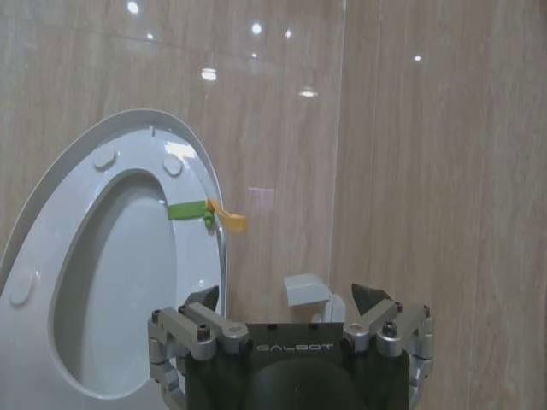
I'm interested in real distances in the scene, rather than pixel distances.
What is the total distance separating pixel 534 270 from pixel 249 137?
0.680 meters

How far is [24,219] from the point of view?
19.98 inches

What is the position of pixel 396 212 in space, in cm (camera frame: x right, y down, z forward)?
(22.5, 0.4, 52.0)

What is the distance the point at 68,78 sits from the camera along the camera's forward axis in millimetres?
788

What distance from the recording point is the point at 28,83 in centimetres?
77.5

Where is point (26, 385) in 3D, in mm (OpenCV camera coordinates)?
(-400, 212, 443)

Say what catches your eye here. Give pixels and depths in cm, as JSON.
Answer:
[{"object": "lid", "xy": [102, 274], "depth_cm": 53.9}]

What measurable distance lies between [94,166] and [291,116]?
52.1 centimetres

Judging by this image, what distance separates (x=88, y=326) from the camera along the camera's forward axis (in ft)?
1.665

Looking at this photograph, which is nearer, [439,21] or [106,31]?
[439,21]

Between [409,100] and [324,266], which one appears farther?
[324,266]

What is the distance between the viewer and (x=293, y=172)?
2.702 feet

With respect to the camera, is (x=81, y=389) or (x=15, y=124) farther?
(x=15, y=124)

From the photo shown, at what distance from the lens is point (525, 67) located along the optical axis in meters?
0.287

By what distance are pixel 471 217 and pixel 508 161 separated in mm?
65

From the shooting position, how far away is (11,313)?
17.53 inches

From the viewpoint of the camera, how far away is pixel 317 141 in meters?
0.836

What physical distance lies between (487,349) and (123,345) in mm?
571
